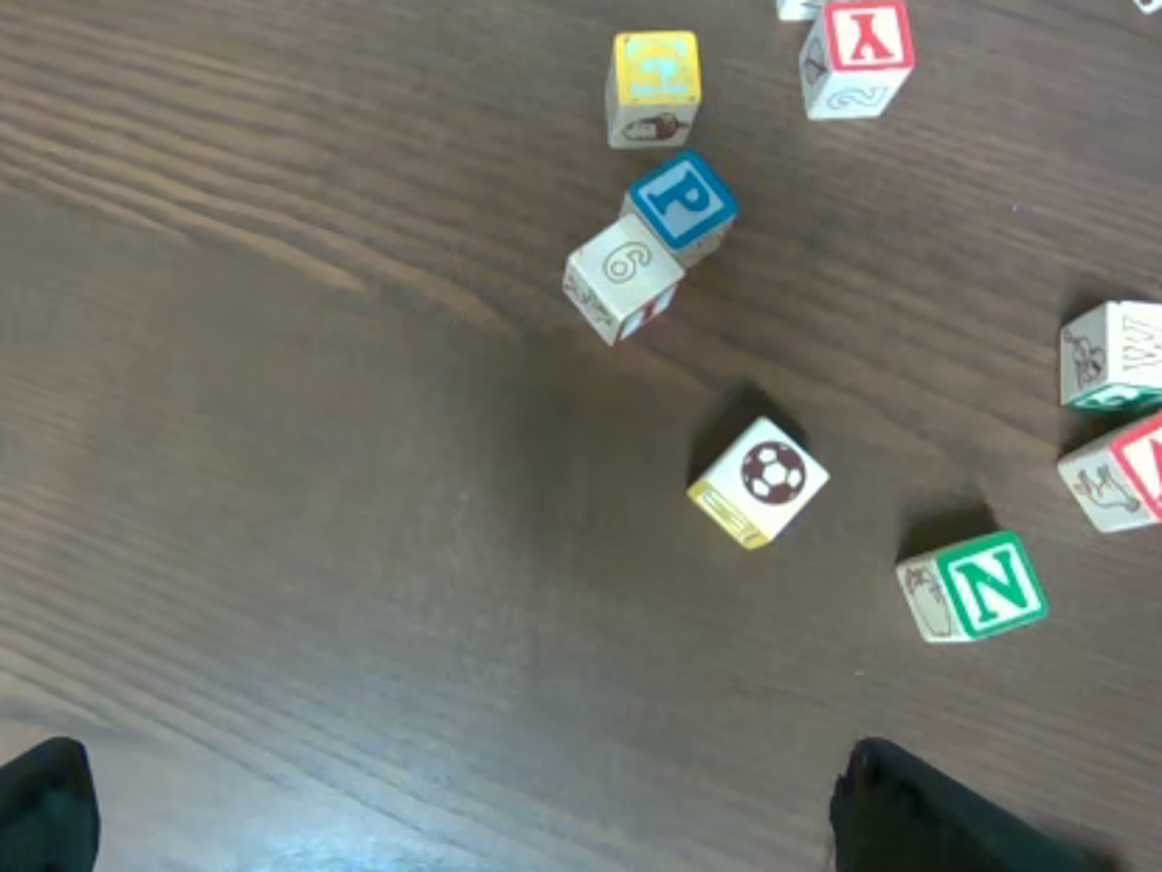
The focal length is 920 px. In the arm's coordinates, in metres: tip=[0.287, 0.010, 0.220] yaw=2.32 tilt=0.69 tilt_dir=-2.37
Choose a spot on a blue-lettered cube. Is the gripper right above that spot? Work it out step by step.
Blue-lettered cube: pixel (685, 201)
Spot straight below the gripper: (461, 718)
Offset right in the image ≈ 0.078 m
Offset up in the image ≈ 0.180 m
Image right, in the arm's axes = (cos(yaw), sin(yaw)) = (cos(2.32), sin(2.32)) = (-0.681, 0.732)
Image up, in the arm's axes = (-sin(yaw), cos(yaw)) = (-0.732, -0.681)
Move = offset right × image right + offset up × image up = 0.078 × (-0.681, 0.732) + 0.180 × (-0.732, -0.681) = (-0.185, -0.065) m
Target = tip + move = (0.287, 0.010) + (-0.185, -0.065) = (0.102, -0.055) m
Distance to move = √((-0.185)² + (-0.065)²) = 0.196 m
Lined up (within 0.02 m)? 0.196 ≥ 0.02, so no
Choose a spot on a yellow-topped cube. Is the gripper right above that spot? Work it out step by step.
Yellow-topped cube: pixel (654, 80)
Spot straight below the gripper: (461, 718)
Offset right in the image ≈ 0.070 m
Offset up in the image ≈ 0.229 m
Image right, in the arm's axes = (cos(yaw), sin(yaw)) = (cos(2.32), sin(2.32)) = (-0.681, 0.732)
Image up, in the arm's axes = (-sin(yaw), cos(yaw)) = (-0.732, -0.681)
Move = offset right × image right + offset up × image up = 0.070 × (-0.681, 0.732) + 0.229 × (-0.732, -0.681) = (-0.215, -0.105) m
Target = tip + move = (0.287, 0.010) + (-0.215, -0.105) = (0.072, -0.095) m
Distance to move = √((-0.215)² + (-0.105)²) = 0.239 m
Lined up (within 0.02 m)? 0.239 ≥ 0.02, so no
